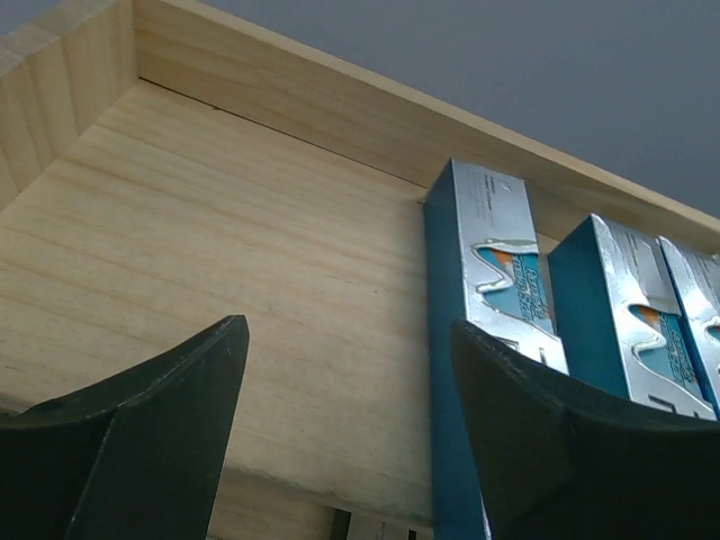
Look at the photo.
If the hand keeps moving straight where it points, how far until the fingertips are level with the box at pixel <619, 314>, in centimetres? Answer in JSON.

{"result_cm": 3.7}

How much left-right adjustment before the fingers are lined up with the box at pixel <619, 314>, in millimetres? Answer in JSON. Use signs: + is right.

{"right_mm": 128}

